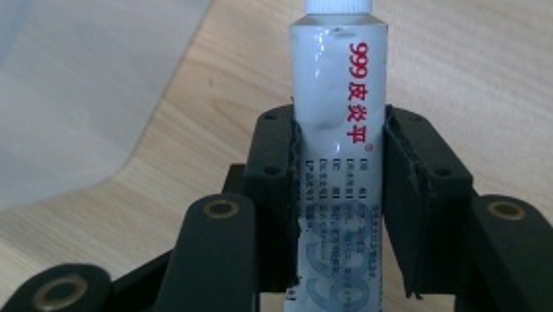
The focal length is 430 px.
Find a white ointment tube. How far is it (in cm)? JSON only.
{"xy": [338, 134], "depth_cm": 9.2}
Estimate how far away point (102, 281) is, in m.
0.06
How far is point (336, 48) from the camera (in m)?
0.09
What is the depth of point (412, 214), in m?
0.08
